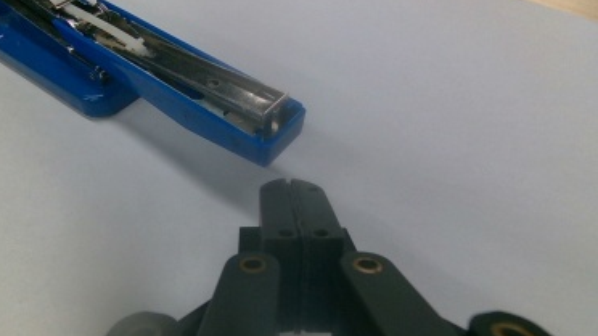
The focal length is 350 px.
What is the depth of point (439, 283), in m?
0.122
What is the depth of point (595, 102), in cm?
17.6
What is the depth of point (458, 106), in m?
0.172
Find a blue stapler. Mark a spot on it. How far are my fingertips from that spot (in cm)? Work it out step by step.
Where the fingertips would meet: pixel (284, 206), depth ~ 11.2 cm
Blue stapler: pixel (97, 55), depth ~ 14.2 cm
Forward = object depth - fingertip depth = 14.2 - 11.2 = 3.0 cm
Right of the fingertips ~ -7.4 cm
Down from the fingertips ~ -6.0 cm
Total distance = sqrt(forward**2 + right**2 + down**2) = sqrt(3.0**2 + (-7.4)**2 + (-6.0)**2) = 10.0 cm
